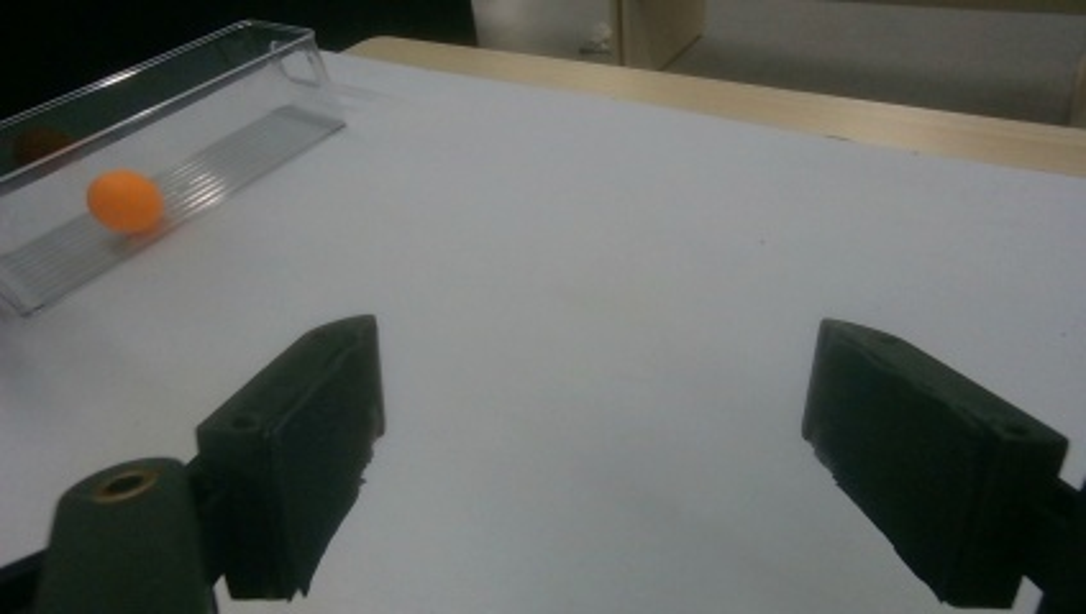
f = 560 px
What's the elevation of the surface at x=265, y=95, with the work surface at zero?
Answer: 5.2 centimetres
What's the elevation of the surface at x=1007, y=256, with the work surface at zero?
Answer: 0.0 centimetres
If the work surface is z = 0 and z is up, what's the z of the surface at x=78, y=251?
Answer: 2.0 centimetres
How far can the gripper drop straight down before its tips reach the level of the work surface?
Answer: 10.7 centimetres
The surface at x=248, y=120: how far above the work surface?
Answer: 4.2 centimetres
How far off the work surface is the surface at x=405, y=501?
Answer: 0.0 centimetres
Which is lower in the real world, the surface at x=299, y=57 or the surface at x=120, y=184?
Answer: the surface at x=120, y=184
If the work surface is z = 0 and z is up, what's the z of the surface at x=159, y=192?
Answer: 2.7 centimetres
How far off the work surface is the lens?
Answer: 19.1 centimetres
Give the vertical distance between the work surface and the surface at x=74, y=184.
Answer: 5.6 centimetres
